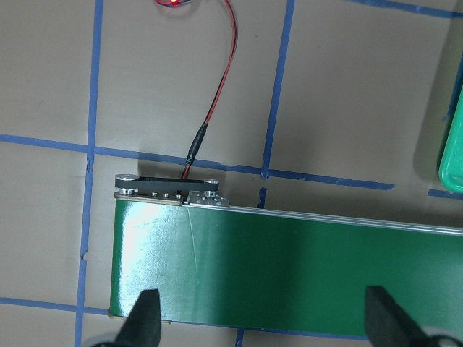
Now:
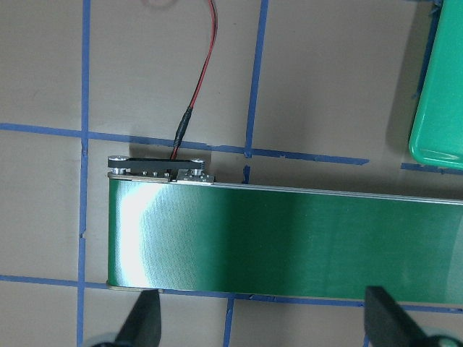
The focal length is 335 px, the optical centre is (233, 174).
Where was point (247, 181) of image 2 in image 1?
[262, 205]
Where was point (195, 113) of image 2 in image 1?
[210, 130]
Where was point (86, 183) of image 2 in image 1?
[90, 201]
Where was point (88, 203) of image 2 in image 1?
[91, 222]
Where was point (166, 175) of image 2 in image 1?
[178, 197]
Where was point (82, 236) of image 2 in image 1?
[83, 257]
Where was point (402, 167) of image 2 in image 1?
[430, 193]
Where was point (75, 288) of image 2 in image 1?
[73, 313]
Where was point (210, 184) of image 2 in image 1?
[224, 208]
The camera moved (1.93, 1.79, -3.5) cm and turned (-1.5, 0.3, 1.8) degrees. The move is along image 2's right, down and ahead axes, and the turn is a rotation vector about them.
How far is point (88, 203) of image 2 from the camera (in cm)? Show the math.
Match in image 1: (91, 222)
Lens distortion: small
Without the rotation = (91, 222) rotated by (1.5, -0.3, -1.8) degrees = (91, 218)
Parallax in y = 218 - 203 = 15 px
Pixels from centre = 218 - 174 = 44 px
Depth = (focal length * move down - pixels from centre * move ahead) / parallax = (335 * 1.79 - 44 * (-3.5)) / 15 = (599.65 - (-154)) / 15 = 753.65 / 15 = 50.2 cm
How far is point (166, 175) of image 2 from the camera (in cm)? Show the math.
Match in image 1: (178, 197)
Lens distortion: small
Without the rotation = (178, 197) rotated by (1.5, -0.3, -1.8) degrees = (177, 190)
Parallax in y = 190 - 175 = 15 px
Pixels from centre = 190 - 174 = 16 px
Depth = (focal length * move down - pixels from centre * move ahead) / parallax = (335 * 1.79 - 16 * (-3.5)) / 15 = (599.65 - (-56)) / 15 = 655.65 / 15 = 43.7 cm
